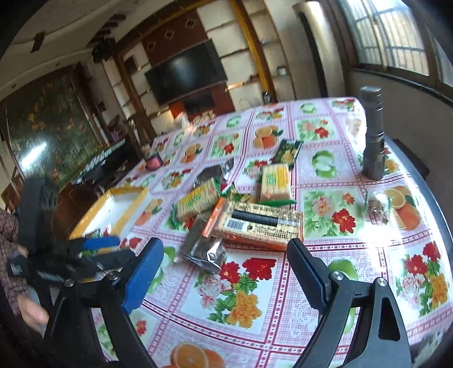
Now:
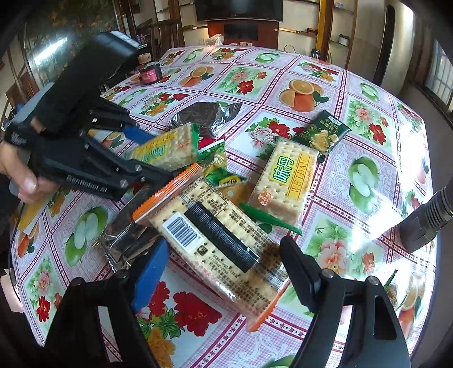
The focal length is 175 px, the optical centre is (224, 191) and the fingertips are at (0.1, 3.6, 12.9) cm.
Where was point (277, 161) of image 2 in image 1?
[266, 177]
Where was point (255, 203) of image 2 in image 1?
[264, 200]
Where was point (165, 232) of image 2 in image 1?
[227, 229]
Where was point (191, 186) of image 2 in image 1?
[228, 205]
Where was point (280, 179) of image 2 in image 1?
[271, 183]
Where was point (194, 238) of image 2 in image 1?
[243, 224]
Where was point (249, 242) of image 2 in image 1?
[269, 214]
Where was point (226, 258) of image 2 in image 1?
[264, 225]
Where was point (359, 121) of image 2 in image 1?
[307, 133]
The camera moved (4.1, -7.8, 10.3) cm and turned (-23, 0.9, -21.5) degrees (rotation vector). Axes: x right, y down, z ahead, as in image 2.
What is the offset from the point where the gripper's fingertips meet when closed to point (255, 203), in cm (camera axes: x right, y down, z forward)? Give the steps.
Same point in image 1: (264, 200)
Lens distortion: small
Without the rotation = (264, 200) rotated by (23, -0.9, 21.5) degrees = (270, 144)
Shift in y = 144 - 203 = -59 px
Pixels from centre = 144 - 191 = -47 px
Depth = (focal length × move down - pixels from centre × move ahead) / shift = (175 × (-7.8) - (-47) × 10.3) / (-59) = (-1365 - (-484.1)) / (-59) = -880.9 / (-59) = 14.9 cm
Right of the camera = (x - centre x) × depth / focal length = (255 - 224) × 14.9 / 175 = 2.6 cm
Down from the camera = (y - centre y) × depth / focal length = (203 - 191) × 14.9 / 175 = 1.0 cm
Offset = (right, down, depth) - fingertips = (2.6, 1.0, 14.9) - (0.1, 3.6, 12.9) = (2.5, -2.6, 2.0) cm
If I closed now, would that point be between the fingertips? no
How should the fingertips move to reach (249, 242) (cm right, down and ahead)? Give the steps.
Same point in image 1: (269, 214)
Lens distortion: small
Without the rotation = (269, 214) rotated by (23, -0.9, 21.5) degrees = (268, 159)
Shift in y = 159 - 242 = -83 px
Pixels from centre = 159 - 191 = -32 px
Depth = (focal length × move down - pixels from centre × move ahead) / shift = (175 × (-7.8) - (-32) × 10.3) / (-83) = (-1365 - (-329.6)) / (-83) = -1035.4 / (-83) = 12.5 cm
Right of the camera = (x - centre x) × depth / focal length = (249 - 224) × 12.5 / 175 = 1.8 cm
Down from the camera = (y - centre y) × depth / focal length = (242 - 191) × 12.5 / 175 = 3.6 cm
Offset = (right, down, depth) - fingertips = (1.8, 3.6, 12.5) - (0.1, 3.6, 12.9) = (1.7, 0.0, -0.4) cm
If I closed now, would that point be between the fingertips? yes
